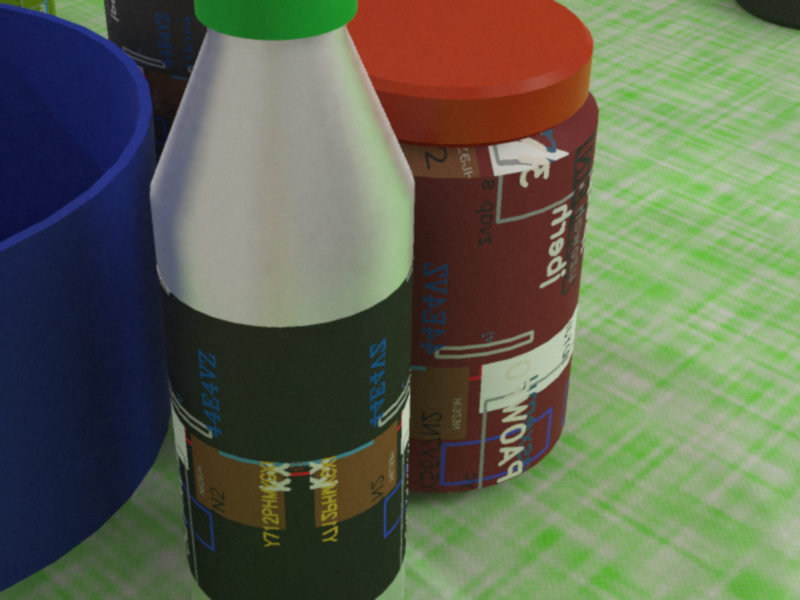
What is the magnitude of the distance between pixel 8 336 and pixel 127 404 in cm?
5.5

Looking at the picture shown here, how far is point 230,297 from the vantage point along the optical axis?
25.2 cm

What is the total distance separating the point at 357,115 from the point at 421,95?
47 mm

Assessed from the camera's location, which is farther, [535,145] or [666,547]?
[666,547]

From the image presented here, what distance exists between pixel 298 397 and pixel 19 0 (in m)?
0.358

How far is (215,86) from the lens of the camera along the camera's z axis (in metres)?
0.242

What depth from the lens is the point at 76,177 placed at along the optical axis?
41.0 cm

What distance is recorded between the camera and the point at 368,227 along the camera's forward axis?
0.822 ft

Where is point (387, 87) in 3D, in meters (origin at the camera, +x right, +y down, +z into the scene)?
(-0.003, -0.047, 0.293)

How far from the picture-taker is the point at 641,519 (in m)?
0.354

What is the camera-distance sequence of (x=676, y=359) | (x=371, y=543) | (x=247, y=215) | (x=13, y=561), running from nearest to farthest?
(x=247, y=215) → (x=371, y=543) → (x=13, y=561) → (x=676, y=359)

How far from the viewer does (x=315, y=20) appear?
23.4cm

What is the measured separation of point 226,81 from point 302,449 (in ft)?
0.256

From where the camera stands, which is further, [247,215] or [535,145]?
[535,145]

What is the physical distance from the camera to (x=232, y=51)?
0.785 feet

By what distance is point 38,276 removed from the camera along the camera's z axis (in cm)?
29.4

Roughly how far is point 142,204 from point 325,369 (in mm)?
92

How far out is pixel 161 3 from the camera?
0.381 meters

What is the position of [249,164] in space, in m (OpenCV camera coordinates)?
(-0.027, -0.025, 0.242)

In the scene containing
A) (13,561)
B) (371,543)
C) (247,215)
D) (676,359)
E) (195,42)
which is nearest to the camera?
(247,215)

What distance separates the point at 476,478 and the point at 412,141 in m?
0.100

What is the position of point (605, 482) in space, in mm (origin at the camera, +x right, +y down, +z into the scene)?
(57, 50, 365)
